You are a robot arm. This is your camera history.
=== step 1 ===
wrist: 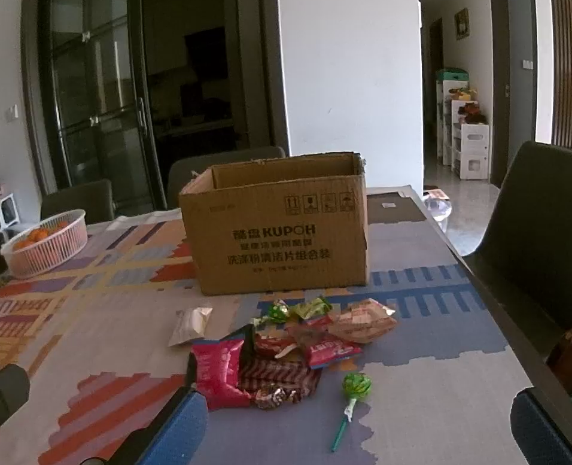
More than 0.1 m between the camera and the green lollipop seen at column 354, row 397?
Yes.
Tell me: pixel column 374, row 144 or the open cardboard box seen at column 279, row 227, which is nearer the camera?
Looking at pixel column 374, row 144 and the open cardboard box seen at column 279, row 227, the camera sits closer to the open cardboard box seen at column 279, row 227.
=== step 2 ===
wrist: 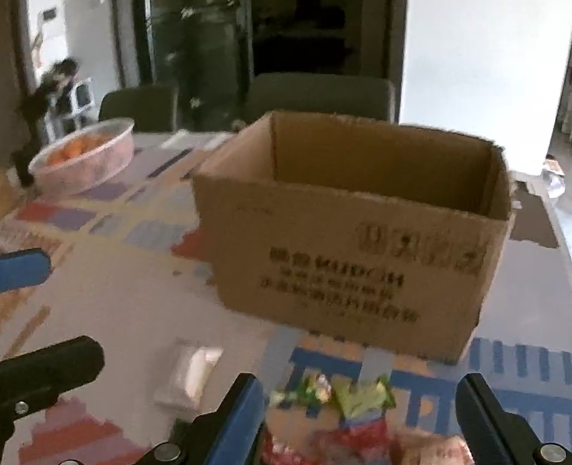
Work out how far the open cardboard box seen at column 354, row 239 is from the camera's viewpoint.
The camera sees the open cardboard box seen at column 354, row 239 at a depth of 0.241 m.
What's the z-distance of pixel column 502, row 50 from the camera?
The camera is separated from pixel column 502, row 50 by 1.034 m.
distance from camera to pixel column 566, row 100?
Looking through the camera, pixel column 566, row 100 is about 2.906 m away.
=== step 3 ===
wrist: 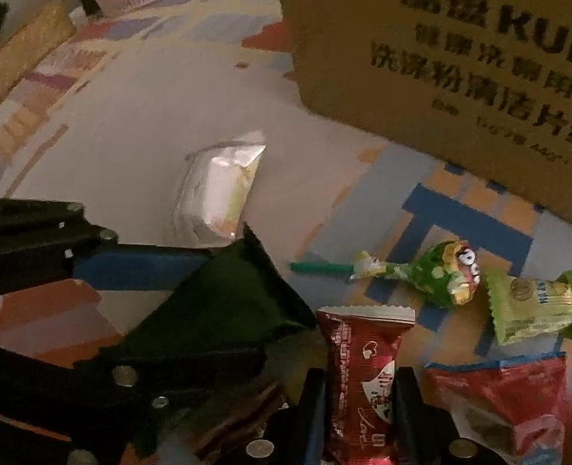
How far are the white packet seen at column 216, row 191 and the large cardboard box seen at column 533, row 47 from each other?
A straight line from the white packet seen at column 216, row 191 to the large cardboard box seen at column 533, row 47 would be 0.136 m long.
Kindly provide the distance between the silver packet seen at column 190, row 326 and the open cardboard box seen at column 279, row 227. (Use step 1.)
The actual distance between the silver packet seen at column 190, row 326 and the open cardboard box seen at column 279, row 227 is close to 0.157 m.
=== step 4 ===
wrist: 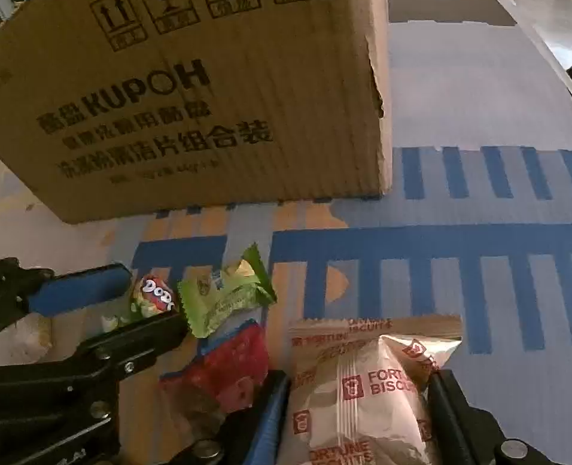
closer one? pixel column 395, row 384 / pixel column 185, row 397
In this photo, of pixel column 395, row 384 and pixel column 185, row 397, the one closer to the camera is pixel column 395, row 384.
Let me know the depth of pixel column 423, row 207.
Pixel column 423, row 207 lies at roughly 0.170 m from the camera.
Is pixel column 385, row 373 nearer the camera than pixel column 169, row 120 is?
Yes.
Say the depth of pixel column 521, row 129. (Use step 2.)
Pixel column 521, row 129 has a depth from the camera of 1.148 m.
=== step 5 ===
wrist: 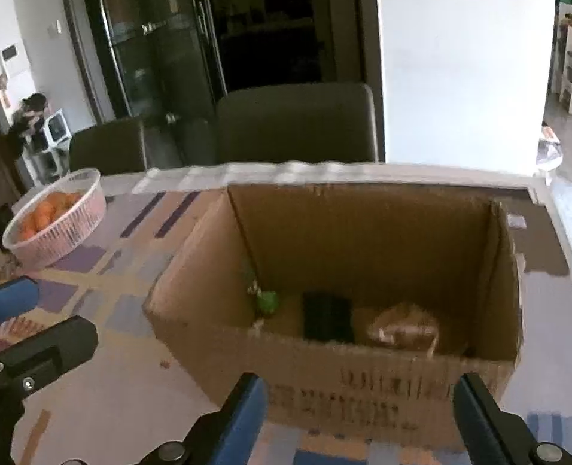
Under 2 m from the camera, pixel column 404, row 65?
Yes.
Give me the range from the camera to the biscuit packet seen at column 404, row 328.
The depth of the biscuit packet seen at column 404, row 328 is 0.283 m.
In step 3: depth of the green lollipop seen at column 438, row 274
The z-distance from the camera to the green lollipop seen at column 438, row 274 is 0.119 m.
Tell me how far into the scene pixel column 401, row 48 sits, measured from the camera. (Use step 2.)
Along the camera's viewing axis, pixel column 401, row 48 is 1.203 m out.
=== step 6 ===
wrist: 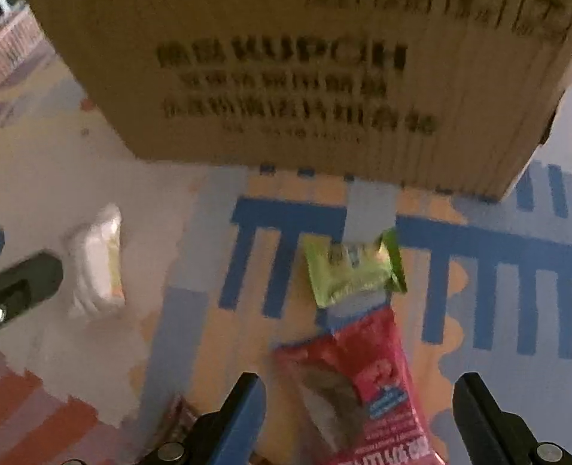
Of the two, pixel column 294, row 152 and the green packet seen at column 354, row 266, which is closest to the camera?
Out of pixel column 294, row 152 and the green packet seen at column 354, row 266, closest to the camera is the green packet seen at column 354, row 266.
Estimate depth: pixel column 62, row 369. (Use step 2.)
In camera coordinates, pixel column 62, row 369 has a depth of 0.102 m.
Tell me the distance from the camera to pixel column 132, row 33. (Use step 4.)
The z-distance from the camera to pixel column 132, row 33 is 0.111 m.
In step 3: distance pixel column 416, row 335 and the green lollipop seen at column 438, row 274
Taking depth into account, pixel column 416, row 335 and the green lollipop seen at column 438, row 274 are 0.027 m apart.
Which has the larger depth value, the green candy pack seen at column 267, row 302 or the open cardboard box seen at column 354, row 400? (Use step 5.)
Of the pair the green candy pack seen at column 267, row 302 and the open cardboard box seen at column 354, row 400, the one farther out is the green candy pack.
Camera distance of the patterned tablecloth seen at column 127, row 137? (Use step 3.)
Relative to the camera, the patterned tablecloth seen at column 127, row 137 sits at a depth of 0.254 m.
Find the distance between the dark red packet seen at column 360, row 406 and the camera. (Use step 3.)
The estimated depth of the dark red packet seen at column 360, row 406 from the camera is 0.097 m.
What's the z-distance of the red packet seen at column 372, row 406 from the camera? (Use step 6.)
The depth at the red packet seen at column 372, row 406 is 0.129 m.
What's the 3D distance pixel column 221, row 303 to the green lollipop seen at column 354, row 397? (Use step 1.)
Between pixel column 221, row 303 and the green lollipop seen at column 354, row 397, the distance is 0.250 m.
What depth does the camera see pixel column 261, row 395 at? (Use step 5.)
The depth of pixel column 261, row 395 is 0.107 m.
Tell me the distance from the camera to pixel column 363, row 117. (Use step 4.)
Pixel column 363, row 117 appears at a camera distance of 0.134 m.
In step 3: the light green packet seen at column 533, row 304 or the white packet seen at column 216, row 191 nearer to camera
Comparing the light green packet seen at column 533, row 304 and the white packet seen at column 216, row 191, the smaller distance from the camera belongs to the light green packet.
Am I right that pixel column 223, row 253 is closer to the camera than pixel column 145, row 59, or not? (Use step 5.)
Yes.
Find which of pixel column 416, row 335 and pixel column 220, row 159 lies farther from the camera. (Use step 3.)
Of pixel column 416, row 335 and pixel column 220, row 159, the camera is farther from pixel column 220, row 159.
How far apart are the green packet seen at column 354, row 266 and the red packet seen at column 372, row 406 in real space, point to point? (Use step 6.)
The 3D distance between the green packet seen at column 354, row 266 and the red packet seen at column 372, row 406 comes to 0.061 m.
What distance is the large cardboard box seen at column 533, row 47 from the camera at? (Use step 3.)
The depth at the large cardboard box seen at column 533, row 47 is 0.092 m.
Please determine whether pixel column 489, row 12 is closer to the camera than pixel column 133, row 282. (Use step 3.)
Yes.
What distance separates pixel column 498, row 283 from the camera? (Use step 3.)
The camera is separated from pixel column 498, row 283 by 0.121 m.
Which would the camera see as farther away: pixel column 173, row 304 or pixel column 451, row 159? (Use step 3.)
Between pixel column 173, row 304 and pixel column 451, row 159, the object deeper in the scene is pixel column 451, row 159.
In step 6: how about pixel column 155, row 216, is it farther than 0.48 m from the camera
No.
